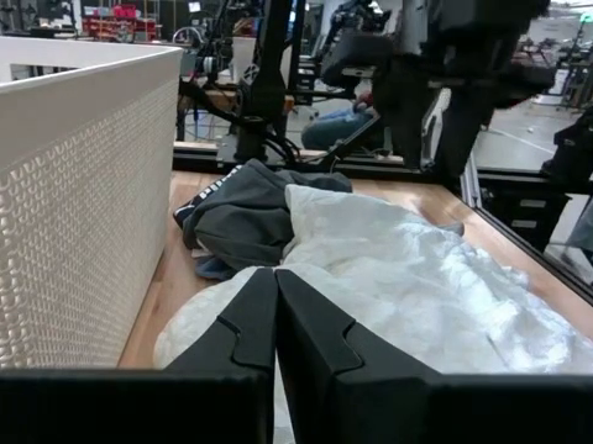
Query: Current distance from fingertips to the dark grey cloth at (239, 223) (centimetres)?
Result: Distance is 29.8 centimetres.
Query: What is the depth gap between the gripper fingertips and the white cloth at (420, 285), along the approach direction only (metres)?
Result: 0.160 metres in the pointing direction.
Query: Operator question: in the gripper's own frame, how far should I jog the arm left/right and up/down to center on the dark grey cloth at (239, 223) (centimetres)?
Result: Shift 1.0 centimetres left and 8.2 centimetres down.
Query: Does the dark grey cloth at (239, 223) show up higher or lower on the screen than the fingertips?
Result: The dark grey cloth at (239, 223) is higher in the image.
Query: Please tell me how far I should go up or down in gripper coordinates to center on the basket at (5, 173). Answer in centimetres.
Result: The up/down move of the end effector in its own frame that lines it up with the basket at (5, 173) is 2.8 centimetres up.
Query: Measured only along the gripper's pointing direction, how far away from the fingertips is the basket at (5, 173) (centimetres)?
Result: 2.6 centimetres forward.
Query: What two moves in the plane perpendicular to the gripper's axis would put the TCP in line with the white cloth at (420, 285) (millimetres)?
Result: Move the gripper 122 millimetres right and 84 millimetres down.
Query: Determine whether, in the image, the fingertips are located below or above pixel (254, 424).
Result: The fingertips appear above pixel (254, 424) in the image.
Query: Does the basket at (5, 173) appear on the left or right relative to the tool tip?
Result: left
